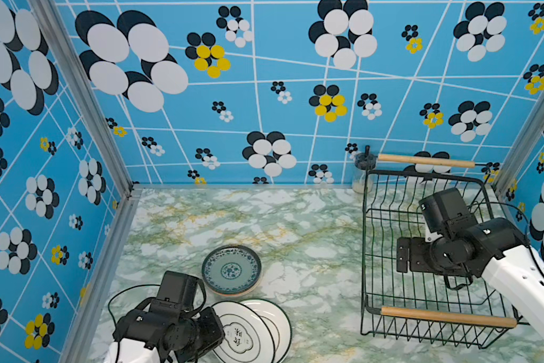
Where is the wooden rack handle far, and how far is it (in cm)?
(419, 160), 101.5 cm
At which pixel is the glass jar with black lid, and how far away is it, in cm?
(364, 162), 115.6 cm
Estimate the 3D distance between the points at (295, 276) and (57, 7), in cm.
82.4
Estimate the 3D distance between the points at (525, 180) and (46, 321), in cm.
132.5
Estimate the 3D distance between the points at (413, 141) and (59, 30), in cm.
93.4
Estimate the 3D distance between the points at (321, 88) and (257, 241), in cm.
44.5
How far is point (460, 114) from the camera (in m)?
1.07
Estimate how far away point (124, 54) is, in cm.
93.8
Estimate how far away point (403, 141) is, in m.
1.14
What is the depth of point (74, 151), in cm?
99.2
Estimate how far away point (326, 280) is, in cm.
102.0
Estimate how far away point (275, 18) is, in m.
0.88
